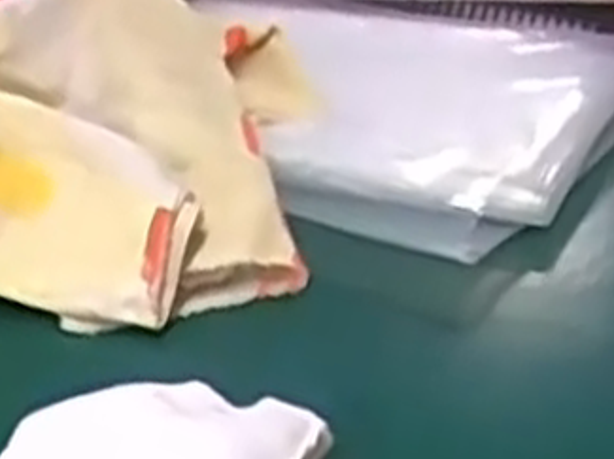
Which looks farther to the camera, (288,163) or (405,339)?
(288,163)

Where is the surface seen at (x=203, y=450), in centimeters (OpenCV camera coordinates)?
(-2.8, 5.9, 39.3)

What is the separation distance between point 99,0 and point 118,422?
0.702ft

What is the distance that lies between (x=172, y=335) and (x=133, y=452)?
116 millimetres

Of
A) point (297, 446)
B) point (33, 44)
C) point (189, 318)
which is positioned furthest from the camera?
point (33, 44)

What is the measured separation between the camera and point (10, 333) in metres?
0.510

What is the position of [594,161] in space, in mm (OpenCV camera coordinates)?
(112, -26, 592)

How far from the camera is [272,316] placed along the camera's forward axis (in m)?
0.514

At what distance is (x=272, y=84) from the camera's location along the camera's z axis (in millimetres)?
607

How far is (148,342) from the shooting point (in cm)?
50.0

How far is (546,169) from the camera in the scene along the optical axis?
1.855ft

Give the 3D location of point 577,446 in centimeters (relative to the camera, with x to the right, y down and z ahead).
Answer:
(9.5, 7.7, 53.0)

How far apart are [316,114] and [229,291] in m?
0.107

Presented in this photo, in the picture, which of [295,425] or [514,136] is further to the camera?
[514,136]

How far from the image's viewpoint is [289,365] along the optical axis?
519 mm

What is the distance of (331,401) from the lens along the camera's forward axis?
0.523 metres

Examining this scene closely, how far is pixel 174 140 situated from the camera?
53.6cm

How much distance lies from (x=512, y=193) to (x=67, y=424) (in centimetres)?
20.8

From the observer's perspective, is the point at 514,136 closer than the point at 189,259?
No

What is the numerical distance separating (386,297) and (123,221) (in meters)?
0.096

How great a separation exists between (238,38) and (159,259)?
5.88 inches

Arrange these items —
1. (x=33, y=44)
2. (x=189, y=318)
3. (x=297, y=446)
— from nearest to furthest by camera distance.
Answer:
(x=297, y=446) < (x=189, y=318) < (x=33, y=44)

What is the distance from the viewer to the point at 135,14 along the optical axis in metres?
0.567
